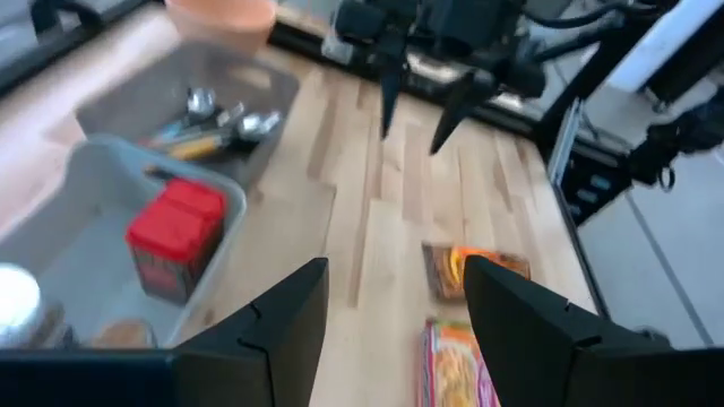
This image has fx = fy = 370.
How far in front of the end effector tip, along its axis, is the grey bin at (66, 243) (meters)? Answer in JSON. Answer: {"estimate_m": 0.176}
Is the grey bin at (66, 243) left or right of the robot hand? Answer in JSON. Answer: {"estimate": "left"}
